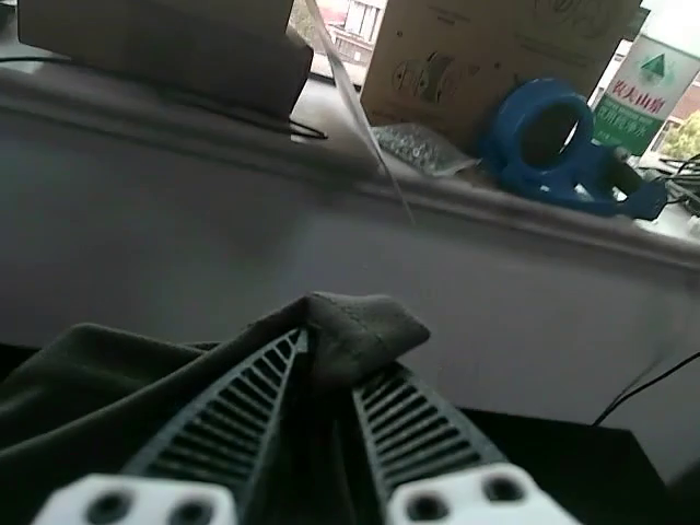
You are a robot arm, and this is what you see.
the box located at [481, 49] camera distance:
420 mm
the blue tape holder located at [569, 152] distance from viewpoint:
446 mm
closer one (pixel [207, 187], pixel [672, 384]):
Pixel [207, 187]
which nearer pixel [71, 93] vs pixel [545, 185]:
Pixel [71, 93]
